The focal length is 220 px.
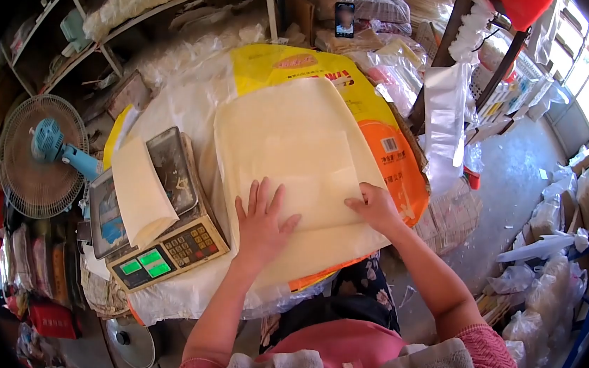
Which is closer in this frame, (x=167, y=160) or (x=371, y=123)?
(x=167, y=160)

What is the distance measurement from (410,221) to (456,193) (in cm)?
63.9

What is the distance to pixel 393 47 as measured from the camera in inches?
26.78

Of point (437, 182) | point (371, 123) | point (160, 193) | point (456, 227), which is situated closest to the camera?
point (160, 193)

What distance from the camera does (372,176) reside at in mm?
439

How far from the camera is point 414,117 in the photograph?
49.0 cm

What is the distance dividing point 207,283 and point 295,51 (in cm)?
81.6

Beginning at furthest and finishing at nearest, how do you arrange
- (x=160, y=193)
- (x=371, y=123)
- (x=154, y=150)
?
(x=371, y=123), (x=154, y=150), (x=160, y=193)

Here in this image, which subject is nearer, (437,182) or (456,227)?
(437,182)

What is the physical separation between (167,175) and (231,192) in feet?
0.511

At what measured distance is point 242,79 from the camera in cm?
64.6

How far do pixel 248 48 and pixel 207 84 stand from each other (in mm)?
247

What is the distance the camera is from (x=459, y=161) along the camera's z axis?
0.359 meters

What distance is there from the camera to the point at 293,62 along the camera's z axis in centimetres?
68.9

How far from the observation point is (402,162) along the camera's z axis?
52.2cm

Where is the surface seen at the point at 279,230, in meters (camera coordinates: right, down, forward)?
(-0.026, 0.080, 0.367)

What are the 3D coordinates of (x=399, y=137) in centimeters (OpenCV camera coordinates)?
(28.1, -12.5, 52.2)

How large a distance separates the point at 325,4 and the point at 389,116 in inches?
21.96

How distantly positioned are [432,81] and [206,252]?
582 mm

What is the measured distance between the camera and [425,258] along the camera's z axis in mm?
289

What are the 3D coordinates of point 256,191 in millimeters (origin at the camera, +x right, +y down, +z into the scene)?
(-73, 15, 410)

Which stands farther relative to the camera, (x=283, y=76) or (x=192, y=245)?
(x=283, y=76)

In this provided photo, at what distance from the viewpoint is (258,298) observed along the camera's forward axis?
405 mm
